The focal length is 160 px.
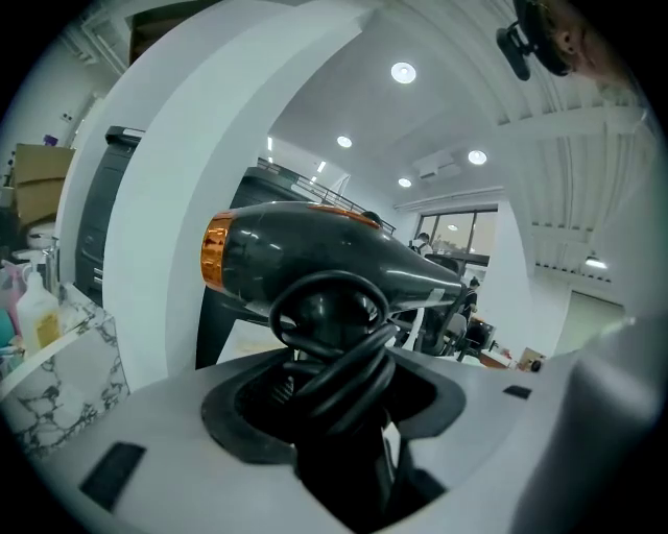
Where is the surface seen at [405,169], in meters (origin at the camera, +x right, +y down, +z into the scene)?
(2.695, -3.692, 5.023)

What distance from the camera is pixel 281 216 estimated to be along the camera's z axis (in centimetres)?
9.5

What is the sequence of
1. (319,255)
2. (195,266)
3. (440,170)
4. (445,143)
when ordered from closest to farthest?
(319,255)
(195,266)
(445,143)
(440,170)

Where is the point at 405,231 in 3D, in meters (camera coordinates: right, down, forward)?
(3.378, -1.738, 6.894)

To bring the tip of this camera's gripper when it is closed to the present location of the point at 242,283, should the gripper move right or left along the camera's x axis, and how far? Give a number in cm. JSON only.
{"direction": "left", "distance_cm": 6.9}

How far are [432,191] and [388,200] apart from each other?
193.0cm

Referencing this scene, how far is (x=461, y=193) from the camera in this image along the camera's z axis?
4267 millimetres

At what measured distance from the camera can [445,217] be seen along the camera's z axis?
18.204 ft

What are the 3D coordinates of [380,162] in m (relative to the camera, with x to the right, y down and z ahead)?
(1.742, -3.924, 5.056)

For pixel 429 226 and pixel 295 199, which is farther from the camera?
pixel 429 226

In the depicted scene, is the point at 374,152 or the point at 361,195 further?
the point at 361,195

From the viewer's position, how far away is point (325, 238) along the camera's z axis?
0.300 feet

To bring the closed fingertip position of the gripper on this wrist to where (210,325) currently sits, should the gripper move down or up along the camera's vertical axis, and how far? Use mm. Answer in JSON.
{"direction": "down", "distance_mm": 182}

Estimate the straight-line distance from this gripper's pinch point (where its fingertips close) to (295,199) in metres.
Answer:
0.59

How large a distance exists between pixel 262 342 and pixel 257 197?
0.52 meters

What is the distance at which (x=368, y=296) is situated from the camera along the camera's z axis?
9.7cm

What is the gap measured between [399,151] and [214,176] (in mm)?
6137

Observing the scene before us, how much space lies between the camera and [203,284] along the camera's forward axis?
1.412 ft

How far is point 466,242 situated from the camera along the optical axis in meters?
4.67

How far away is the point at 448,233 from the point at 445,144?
3.26 meters

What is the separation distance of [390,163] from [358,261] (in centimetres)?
658.2

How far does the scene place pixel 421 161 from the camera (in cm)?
448.6

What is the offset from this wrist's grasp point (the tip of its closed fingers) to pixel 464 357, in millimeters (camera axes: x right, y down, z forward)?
(1016, 642, 805)

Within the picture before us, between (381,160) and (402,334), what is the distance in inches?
243.25

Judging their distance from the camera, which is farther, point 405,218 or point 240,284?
point 405,218

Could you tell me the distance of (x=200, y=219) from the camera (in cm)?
29.3

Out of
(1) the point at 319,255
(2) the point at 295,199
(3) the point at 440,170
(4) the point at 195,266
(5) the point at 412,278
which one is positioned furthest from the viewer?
(3) the point at 440,170
